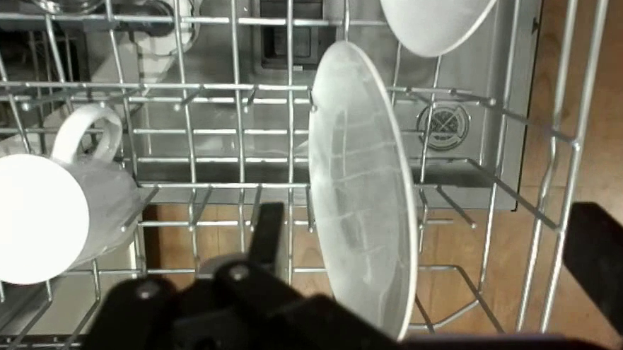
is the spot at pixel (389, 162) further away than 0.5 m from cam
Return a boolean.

False

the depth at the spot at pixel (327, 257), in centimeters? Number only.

42.7

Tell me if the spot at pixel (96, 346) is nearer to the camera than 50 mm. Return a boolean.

False

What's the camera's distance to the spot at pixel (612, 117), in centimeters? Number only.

101.5

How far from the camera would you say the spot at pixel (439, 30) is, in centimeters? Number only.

30.3

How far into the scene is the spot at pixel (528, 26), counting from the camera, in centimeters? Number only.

75.9

